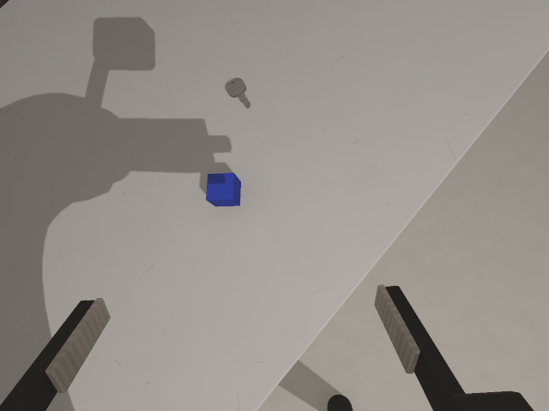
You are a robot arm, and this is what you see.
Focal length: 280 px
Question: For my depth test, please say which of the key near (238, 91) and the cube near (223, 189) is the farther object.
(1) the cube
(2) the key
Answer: 2

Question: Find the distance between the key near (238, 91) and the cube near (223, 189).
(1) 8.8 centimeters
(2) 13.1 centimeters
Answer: 2

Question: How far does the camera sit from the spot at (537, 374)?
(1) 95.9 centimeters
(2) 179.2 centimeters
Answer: 1

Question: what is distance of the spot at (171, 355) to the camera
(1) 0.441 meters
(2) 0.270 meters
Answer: 2

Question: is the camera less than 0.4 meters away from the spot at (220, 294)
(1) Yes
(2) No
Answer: 1

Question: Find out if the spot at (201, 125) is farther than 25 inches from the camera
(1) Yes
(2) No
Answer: 2

